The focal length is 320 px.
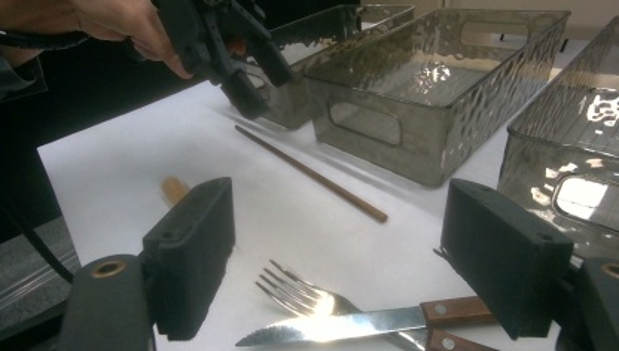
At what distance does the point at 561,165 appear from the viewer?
179 mm

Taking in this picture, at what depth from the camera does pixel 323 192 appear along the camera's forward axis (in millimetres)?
294

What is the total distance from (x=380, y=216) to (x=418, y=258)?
0.150ft

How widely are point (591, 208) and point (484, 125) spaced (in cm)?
10.2

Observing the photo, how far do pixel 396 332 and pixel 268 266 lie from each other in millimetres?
100

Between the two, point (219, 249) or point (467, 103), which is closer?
point (219, 249)

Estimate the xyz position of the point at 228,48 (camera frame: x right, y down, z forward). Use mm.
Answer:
(-75, -117, 296)

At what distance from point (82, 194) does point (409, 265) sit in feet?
1.138

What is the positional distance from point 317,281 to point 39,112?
1401 mm

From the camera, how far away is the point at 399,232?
24.3 cm

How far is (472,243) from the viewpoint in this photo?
8.9cm

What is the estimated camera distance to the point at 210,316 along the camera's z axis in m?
0.212

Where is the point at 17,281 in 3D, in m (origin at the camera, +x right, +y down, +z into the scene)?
(-1.119, 0.408, 1.230)

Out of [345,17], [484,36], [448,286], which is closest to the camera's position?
[448,286]

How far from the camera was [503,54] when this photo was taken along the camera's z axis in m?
0.414

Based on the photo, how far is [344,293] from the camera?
0.692 feet

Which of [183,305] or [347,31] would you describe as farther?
[347,31]

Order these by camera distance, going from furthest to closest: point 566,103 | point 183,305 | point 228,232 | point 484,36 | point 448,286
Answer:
point 484,36, point 566,103, point 448,286, point 228,232, point 183,305

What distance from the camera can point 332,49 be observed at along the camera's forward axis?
380mm

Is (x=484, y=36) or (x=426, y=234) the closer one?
(x=426, y=234)

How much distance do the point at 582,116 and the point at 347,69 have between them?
9.44 inches

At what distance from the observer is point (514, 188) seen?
8.17 inches

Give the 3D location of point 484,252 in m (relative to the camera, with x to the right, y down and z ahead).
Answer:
(0.046, 0.020, 0.084)
